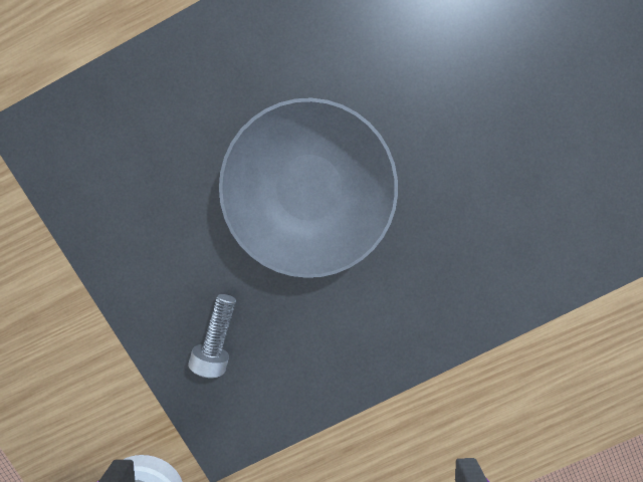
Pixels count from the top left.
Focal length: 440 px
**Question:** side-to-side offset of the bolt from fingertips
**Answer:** 0.101 meters left

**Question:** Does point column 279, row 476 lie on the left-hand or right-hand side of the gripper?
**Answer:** left

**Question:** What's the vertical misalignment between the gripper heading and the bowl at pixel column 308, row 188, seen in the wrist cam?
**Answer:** 0.073 meters up

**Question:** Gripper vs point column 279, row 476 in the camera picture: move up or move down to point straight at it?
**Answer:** down

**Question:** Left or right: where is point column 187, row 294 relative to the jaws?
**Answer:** left

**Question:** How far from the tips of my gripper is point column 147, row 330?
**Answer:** 0.366 meters

